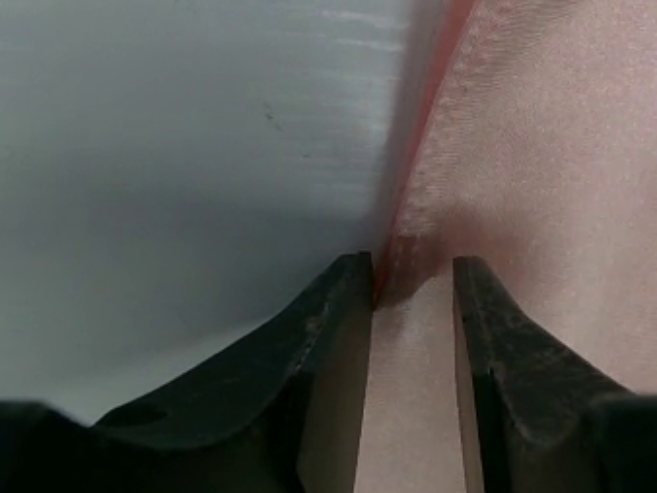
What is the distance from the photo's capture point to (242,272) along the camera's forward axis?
0.477ft

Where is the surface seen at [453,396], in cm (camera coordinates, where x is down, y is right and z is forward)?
(3.4, 2.9, 17.4)

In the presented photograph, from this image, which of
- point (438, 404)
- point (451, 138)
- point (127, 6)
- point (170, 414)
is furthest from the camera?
point (438, 404)

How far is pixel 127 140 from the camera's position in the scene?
5.08 inches

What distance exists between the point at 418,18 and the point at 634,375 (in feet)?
0.36

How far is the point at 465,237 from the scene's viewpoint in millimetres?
154

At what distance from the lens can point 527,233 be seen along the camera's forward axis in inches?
6.21

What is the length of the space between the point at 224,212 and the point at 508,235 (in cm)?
5.8

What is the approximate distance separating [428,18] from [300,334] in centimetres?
6.3

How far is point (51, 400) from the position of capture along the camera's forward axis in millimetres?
147

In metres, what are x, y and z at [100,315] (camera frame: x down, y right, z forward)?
(0.012, -0.040, 0.142)

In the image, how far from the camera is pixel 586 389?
0.08 m

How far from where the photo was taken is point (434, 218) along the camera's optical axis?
0.490ft

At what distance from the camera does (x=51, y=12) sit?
0.386 ft

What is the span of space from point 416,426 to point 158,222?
0.253 feet

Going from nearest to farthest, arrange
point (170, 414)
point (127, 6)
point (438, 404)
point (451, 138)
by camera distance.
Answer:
1. point (170, 414)
2. point (127, 6)
3. point (451, 138)
4. point (438, 404)

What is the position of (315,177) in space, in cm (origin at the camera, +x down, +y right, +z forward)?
(-1.3, -0.2, 14.1)

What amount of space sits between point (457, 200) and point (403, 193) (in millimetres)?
12

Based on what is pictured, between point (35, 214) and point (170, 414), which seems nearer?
point (170, 414)

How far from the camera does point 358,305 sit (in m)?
0.14

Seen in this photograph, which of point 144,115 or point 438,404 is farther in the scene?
point 438,404
